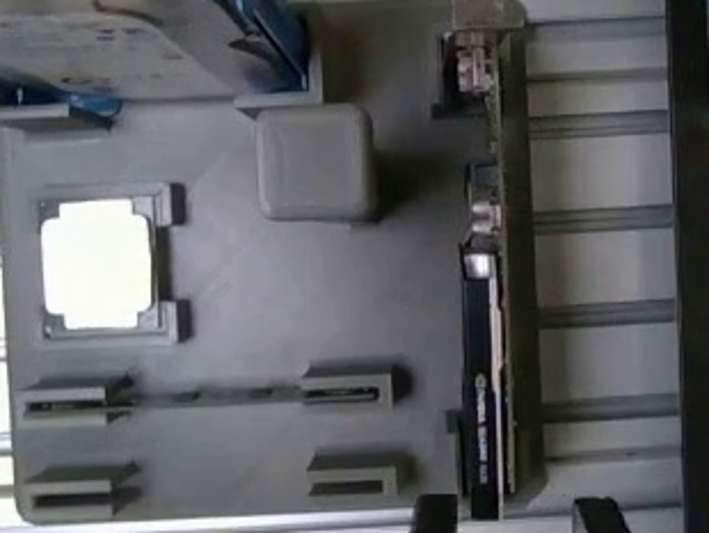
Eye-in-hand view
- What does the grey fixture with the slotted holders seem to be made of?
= It seems to be made of plastic.
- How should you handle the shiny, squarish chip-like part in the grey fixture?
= Grip it gently by its edges and avoid touching its underside.
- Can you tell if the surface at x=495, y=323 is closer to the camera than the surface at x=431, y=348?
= Yes.
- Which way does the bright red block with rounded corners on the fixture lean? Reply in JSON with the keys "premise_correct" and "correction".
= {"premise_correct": false, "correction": "The block with rounded corners is grey, not bright red."}
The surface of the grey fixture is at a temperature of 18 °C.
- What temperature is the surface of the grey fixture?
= The surface of the grey fixture is at 18 °C.
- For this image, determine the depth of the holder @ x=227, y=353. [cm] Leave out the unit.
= 37.7
